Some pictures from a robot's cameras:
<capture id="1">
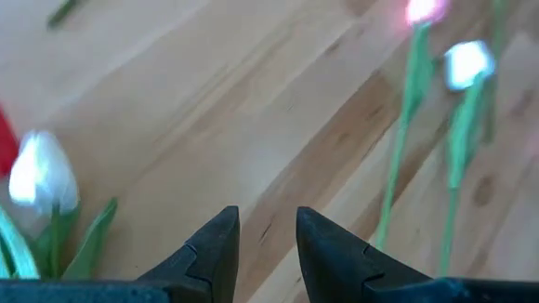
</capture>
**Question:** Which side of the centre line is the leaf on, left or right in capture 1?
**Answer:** left

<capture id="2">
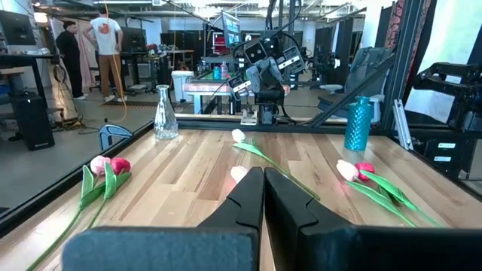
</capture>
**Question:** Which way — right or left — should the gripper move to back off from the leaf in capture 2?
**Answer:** right

